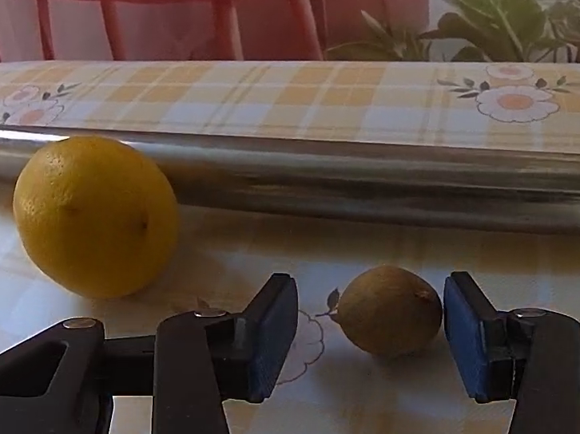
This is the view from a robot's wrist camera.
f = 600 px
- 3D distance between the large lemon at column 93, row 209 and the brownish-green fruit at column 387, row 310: 91 mm
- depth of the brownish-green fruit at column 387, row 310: 155 mm
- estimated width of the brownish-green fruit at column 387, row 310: 27 mm
